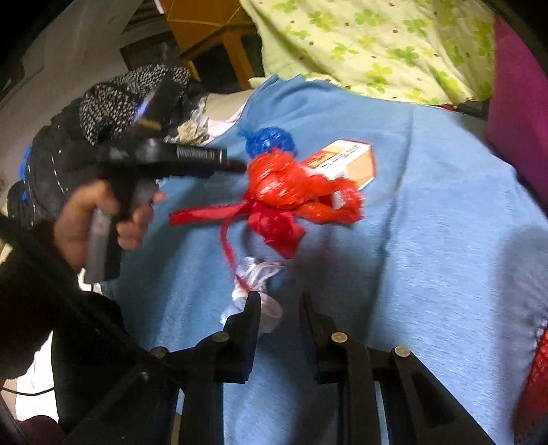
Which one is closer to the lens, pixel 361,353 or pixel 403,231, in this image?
pixel 361,353
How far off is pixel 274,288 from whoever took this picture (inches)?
7.2 in
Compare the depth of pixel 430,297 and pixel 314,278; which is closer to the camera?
pixel 430,297
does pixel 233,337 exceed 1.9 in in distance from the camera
yes
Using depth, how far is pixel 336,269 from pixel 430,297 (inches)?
3.3 in
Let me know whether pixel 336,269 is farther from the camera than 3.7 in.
yes
